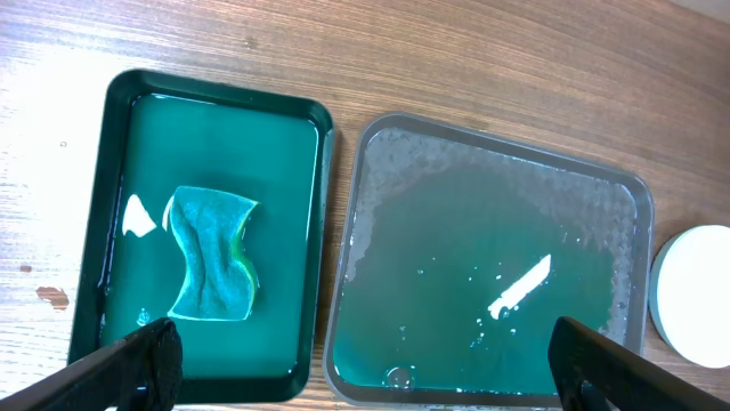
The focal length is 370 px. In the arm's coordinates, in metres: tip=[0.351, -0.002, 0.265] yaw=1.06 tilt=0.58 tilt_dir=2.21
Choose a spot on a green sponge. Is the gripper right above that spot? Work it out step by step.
Green sponge: at (209, 211)
Going straight down, the gripper lands at: (290, 259)
Gap right in the image ≈ -0.071 m
Gap up in the image ≈ 0.044 m
Image right, in the arm's axes = (cos(yaw), sin(yaw)) = (cos(1.06), sin(1.06)) = (0.489, 0.872)
Image up, in the arm's axes = (-sin(yaw), cos(yaw)) = (-0.872, 0.489)
Move = gap right × image right + gap up × image up = -0.071 × (0.489, 0.872) + 0.044 × (-0.872, 0.489) = (-0.073, -0.040) m
New position = tip + move = (0.351, -0.002) + (-0.073, -0.040) = (0.278, -0.042) m
Distance to move = √((-0.073)² + (-0.040)²) = 0.083 m
Lined up (within 0.02 m)? 0.083 ≥ 0.02, so no
